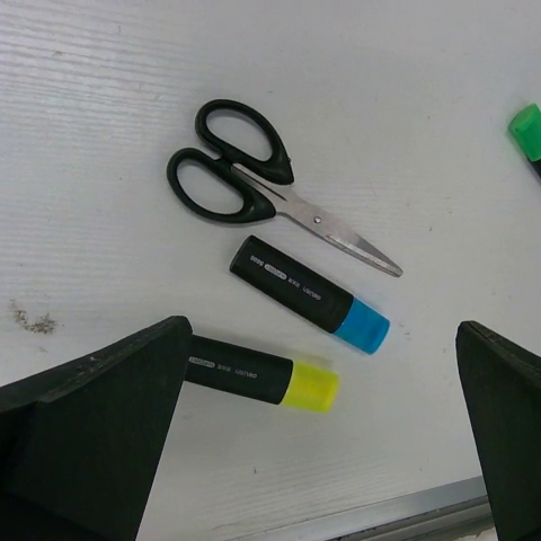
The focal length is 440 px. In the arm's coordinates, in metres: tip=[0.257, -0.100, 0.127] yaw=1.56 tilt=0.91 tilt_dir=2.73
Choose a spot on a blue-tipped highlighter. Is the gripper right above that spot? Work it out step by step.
Blue-tipped highlighter: at (277, 275)
Going straight down, the gripper lands at: (237, 293)
Gap right in the image ≈ 0.019 m
Gap up in the image ≈ 0.011 m
Image right, in the arm's axes = (cos(yaw), sin(yaw)) = (cos(1.56), sin(1.56)) = (0.011, 1.000)
Image up, in the arm's axes = (-sin(yaw), cos(yaw)) = (-1.000, 0.011)
Move = gap right × image right + gap up × image up = 0.019 × (0.011, 1.000) + 0.011 × (-1.000, 0.011) = (-0.011, 0.019) m
Goal = tip + move = (0.257, -0.100) + (-0.011, 0.019) = (0.246, -0.081) m
Length of the move = √((-0.011)² + 0.019²) = 0.022 m
Lined up (within 0.02 m)? 0.022 ≥ 0.02, so no
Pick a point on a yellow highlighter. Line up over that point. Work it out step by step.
Yellow highlighter: at (240, 371)
Going straight down, the gripper lands at: (237, 293)
Gap right in the image ≈ -0.003 m
Gap up in the image ≈ -0.042 m
Image right, in the arm's axes = (cos(yaw), sin(yaw)) = (cos(1.56), sin(1.56)) = (0.011, 1.000)
Image up, in the arm's axes = (-sin(yaw), cos(yaw)) = (-1.000, 0.011)
Move = gap right × image right + gap up × image up = -0.003 × (0.011, 1.000) + (-0.042) × (-1.000, 0.011) = (0.042, -0.003) m
Goal = tip + move = (0.257, -0.100) + (0.042, -0.003) = (0.299, -0.103) m
Length of the move = √(0.042² + (-0.003)²) = 0.042 m
Lined up already (within 0.02 m)? 0.042 ≥ 0.02, so no
